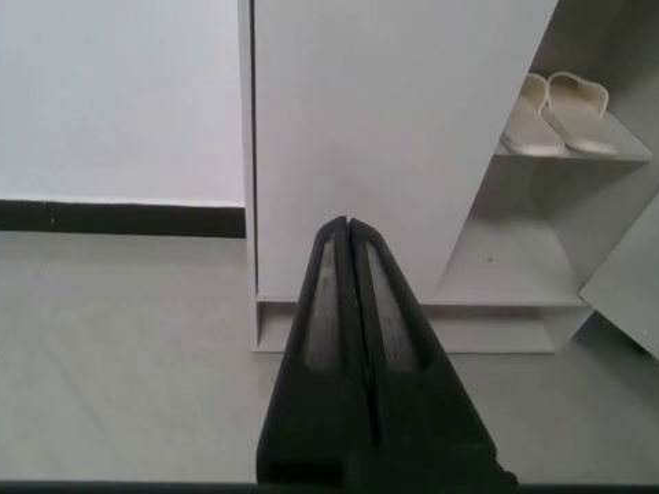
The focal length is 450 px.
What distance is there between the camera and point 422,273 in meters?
0.50

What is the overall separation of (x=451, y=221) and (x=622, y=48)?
296 mm

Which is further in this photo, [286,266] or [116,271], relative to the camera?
[116,271]

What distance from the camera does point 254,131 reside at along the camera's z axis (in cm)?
36.1

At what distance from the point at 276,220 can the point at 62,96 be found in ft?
1.16

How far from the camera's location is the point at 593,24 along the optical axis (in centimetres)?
52.6

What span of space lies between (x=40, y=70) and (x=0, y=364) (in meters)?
0.37

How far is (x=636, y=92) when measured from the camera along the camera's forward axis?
0.49 m

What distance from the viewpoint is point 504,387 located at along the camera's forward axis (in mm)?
607

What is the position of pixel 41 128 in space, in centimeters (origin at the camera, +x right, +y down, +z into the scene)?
(-38.2, -15.8, 57.6)

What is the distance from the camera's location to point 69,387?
1.720 feet

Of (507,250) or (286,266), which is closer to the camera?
(286,266)

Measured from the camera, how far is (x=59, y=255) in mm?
653

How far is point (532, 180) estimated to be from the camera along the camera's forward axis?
67.6cm

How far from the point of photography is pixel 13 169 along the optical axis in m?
0.61

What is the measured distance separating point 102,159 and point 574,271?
64.8 cm

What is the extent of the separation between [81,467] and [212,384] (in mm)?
162

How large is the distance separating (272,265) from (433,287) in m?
0.19

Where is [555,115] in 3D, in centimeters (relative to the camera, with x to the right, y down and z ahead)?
(24.4, -14.3, 49.7)

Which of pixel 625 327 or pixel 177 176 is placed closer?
pixel 625 327

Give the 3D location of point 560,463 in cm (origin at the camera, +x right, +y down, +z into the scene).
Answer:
(27.9, 26.2, 54.9)
